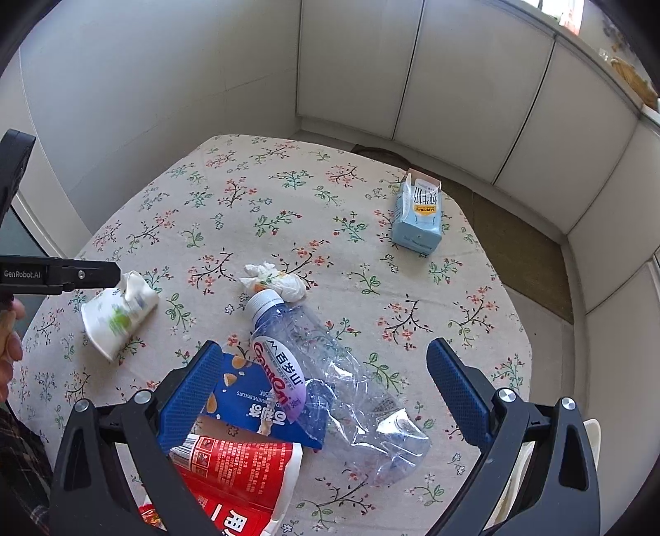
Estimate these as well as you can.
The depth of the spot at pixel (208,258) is 255 mm.
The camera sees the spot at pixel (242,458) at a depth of 118 mm.
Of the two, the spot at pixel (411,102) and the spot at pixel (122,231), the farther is the spot at pixel (411,102).
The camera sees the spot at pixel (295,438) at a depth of 153 mm.
